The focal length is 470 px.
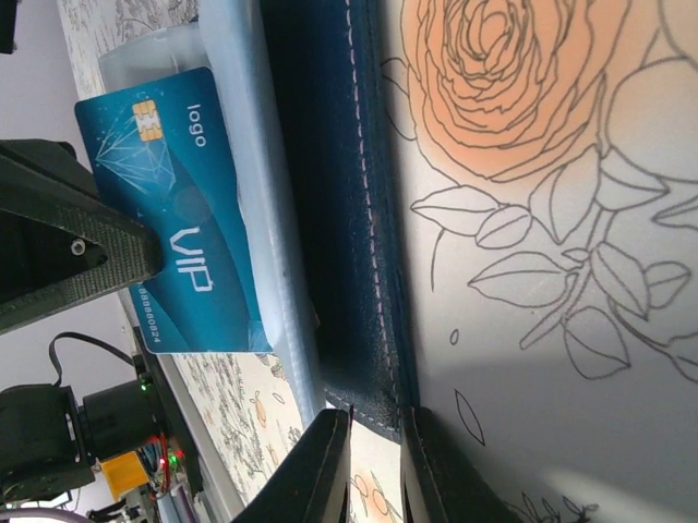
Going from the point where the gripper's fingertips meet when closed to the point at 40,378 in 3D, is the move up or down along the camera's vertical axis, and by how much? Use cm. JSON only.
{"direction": "down", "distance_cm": 13.7}

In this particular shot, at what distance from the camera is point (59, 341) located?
2.281ft

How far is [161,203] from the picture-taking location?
0.480ft

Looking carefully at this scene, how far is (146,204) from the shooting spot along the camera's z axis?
14.9 centimetres

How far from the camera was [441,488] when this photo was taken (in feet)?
0.196

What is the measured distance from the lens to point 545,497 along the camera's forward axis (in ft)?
0.229

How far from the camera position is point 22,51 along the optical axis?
537 mm

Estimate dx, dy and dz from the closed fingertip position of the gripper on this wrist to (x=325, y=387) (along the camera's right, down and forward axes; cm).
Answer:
(-1.3, -0.2, 2.6)

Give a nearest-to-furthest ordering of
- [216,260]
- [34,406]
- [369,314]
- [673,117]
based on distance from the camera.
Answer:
[673,117], [369,314], [216,260], [34,406]

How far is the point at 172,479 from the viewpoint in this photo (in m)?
0.429

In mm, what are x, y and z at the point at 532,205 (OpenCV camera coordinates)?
(24, -7, 60)

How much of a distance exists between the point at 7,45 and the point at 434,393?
7.88 inches

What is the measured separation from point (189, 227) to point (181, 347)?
4.3 centimetres

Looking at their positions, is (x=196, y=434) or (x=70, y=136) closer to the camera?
(x=196, y=434)

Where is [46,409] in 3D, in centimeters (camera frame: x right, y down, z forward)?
(-25.1, 12.3, 39.8)

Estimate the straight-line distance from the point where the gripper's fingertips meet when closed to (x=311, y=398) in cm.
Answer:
2.0

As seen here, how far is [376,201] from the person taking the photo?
8.5 cm

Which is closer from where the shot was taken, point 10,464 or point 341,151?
point 341,151

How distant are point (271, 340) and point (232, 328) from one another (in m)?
0.042

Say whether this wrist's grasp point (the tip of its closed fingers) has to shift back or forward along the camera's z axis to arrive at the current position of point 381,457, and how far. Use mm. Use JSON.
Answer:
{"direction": "forward", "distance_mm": 19}

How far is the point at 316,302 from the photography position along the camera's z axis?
11.0cm

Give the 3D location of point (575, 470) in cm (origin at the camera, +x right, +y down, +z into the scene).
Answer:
(3.2, 3.0, 6.4)

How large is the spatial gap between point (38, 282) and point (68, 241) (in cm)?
1.8

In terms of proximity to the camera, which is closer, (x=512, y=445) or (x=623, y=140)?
(x=623, y=140)

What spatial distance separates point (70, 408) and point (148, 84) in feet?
1.256

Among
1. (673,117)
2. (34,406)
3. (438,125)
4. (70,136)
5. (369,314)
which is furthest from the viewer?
(70,136)
